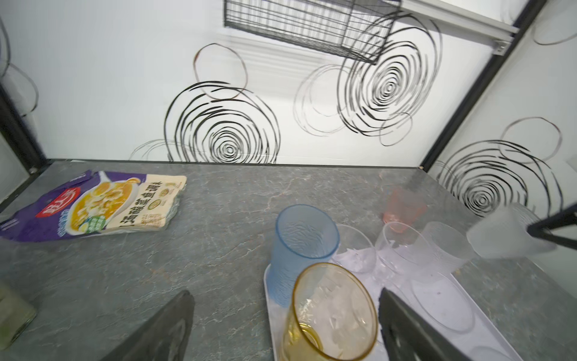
the tall blue tumbler horizontal side vs hand: right
TCP approach distance the tall blue tumbler: 0.173 m
forward gap from the jaw tips along the approach axis to the soup pouch: 0.257 m
